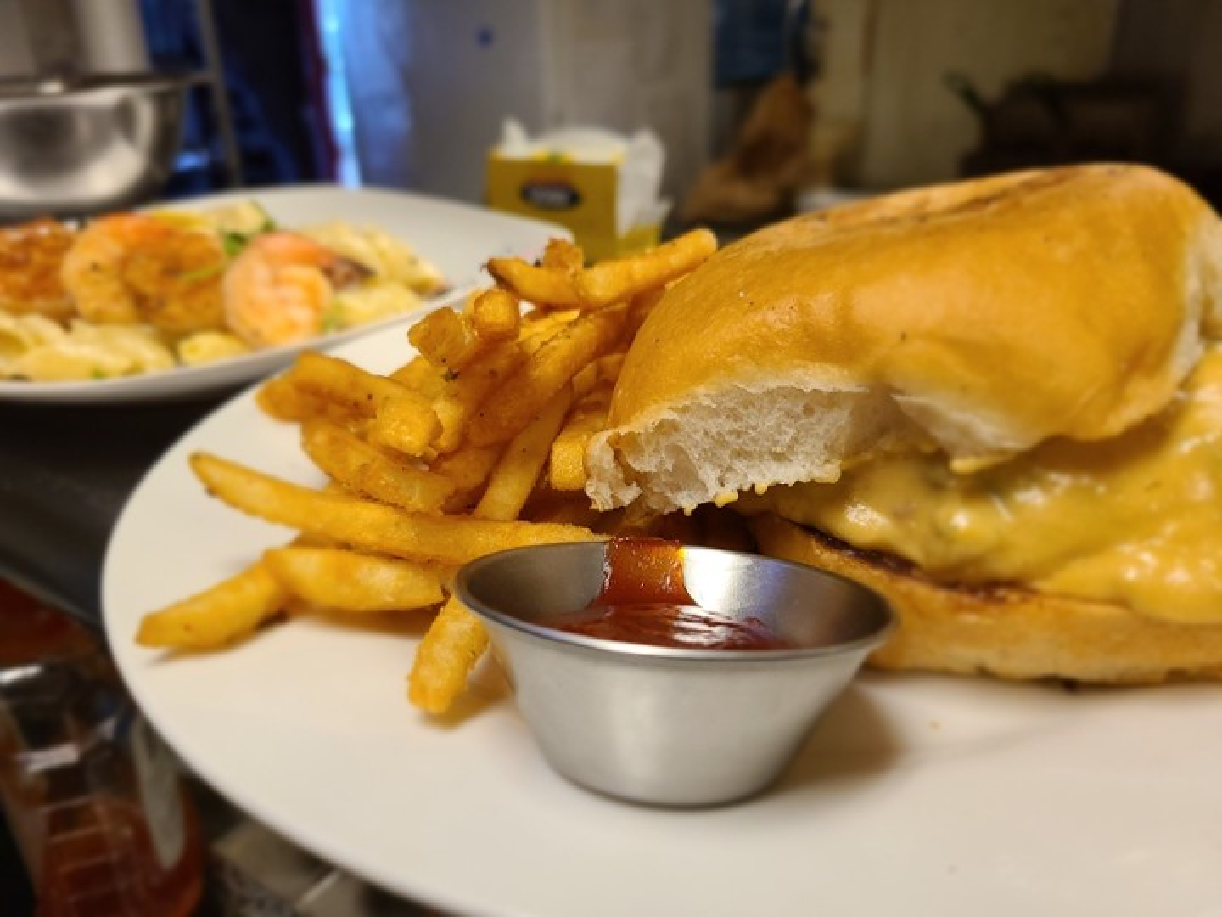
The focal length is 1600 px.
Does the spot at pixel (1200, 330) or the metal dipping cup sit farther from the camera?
The spot at pixel (1200, 330)

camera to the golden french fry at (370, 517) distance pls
0.275 m

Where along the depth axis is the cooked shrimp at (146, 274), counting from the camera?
0.449 m

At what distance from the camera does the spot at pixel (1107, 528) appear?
0.248 m

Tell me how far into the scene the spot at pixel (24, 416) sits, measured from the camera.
0.401 m

